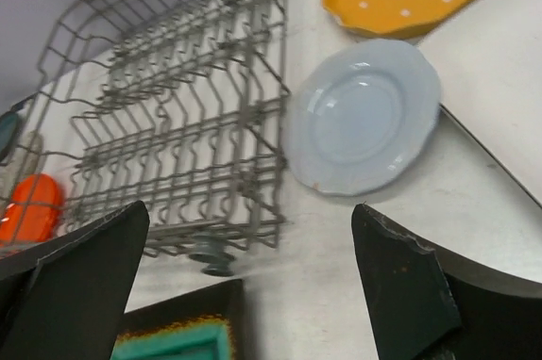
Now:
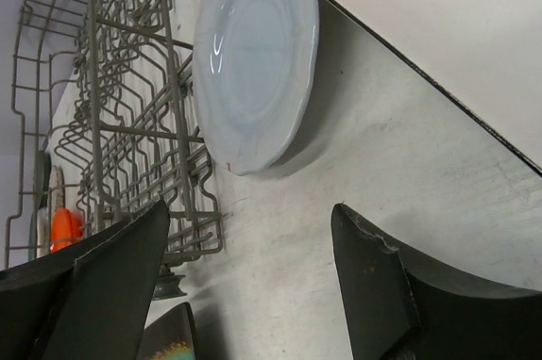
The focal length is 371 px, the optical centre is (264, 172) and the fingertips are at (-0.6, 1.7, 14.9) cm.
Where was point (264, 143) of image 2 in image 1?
[362, 177]
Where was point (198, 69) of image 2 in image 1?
[297, 109]
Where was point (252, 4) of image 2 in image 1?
[367, 86]
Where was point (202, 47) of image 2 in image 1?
[306, 96]
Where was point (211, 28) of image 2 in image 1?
[319, 87]
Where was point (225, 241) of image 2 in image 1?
[279, 242]
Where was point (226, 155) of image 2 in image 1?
[315, 176]
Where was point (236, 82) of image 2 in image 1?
[330, 129]
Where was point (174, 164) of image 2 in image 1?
[233, 171]
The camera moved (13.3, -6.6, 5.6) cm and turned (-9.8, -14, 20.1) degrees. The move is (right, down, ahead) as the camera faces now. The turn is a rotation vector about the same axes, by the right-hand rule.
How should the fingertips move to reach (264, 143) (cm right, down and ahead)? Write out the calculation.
In image 1: (362, 177)
Lens distortion: small
Without the rotation = (362, 177) rotated by (9.8, 14, -20.1) degrees = (453, 56)
Parallax in x = 453 - 264 = 189 px
Pixels from centre = 453 - 264 = 189 px
Depth = (focal length * move right - pixels from centre * move ahead) / parallax = (371 * 13.3 - 189 * 5.6) / 189 = (4934.3 - 1058.4) / 189 = 3875.9 / 189 = 20.5 cm
Right of the camera = (x - centre x) * depth / focal length = (264 - 264) * 20.5 / 371 = 0.0 cm
Down from the camera = (y - centre y) * depth / focal length = (143 - 172) * 20.5 / 371 = -1.6 cm
Offset = (right, down, depth) - fingertips = (0.0, -1.6, 20.5) - (-0.6, 1.7, 14.9) = (0.6, -3.3, 5.6) cm
Between the fingers? no
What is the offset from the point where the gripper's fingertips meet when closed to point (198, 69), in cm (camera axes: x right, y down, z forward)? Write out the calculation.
In image 1: (297, 109)
Lens distortion: small
Without the rotation = (297, 109) rotated by (9.8, 14, -20.1) degrees = (356, 12)
Parallax in x = 356 - 198 = 158 px
Pixels from centre = 356 - 264 = 92 px
Depth = (focal length * move right - pixels from centre * move ahead) / parallax = (371 * 13.3 - 92 * 5.6) / 158 = (4934.3 - 515.2) / 158 = 4419.1 / 158 = 28.0 cm
Right of the camera = (x - centre x) * depth / focal length = (198 - 264) * 28.0 / 371 = -5.0 cm
Down from the camera = (y - centre y) * depth / focal length = (69 - 172) * 28.0 / 371 = -7.8 cm
Offset = (right, down, depth) - fingertips = (-5.0, -7.8, 28.0) - (-0.6, 1.7, 14.9) = (-4.4, -9.5, 13.1) cm
Between the fingers? no
